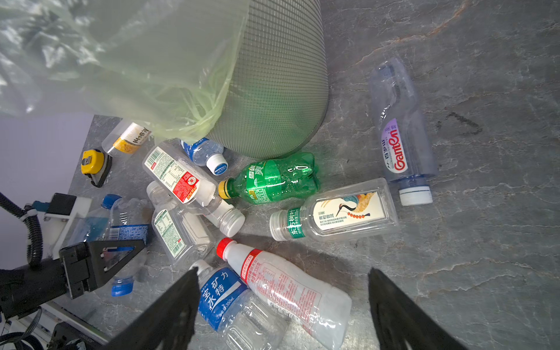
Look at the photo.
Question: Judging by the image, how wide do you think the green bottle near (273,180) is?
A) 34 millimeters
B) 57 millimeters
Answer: B

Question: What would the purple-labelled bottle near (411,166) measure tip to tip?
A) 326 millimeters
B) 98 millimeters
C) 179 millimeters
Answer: C

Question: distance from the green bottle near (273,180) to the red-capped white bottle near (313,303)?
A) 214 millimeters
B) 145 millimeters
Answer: B

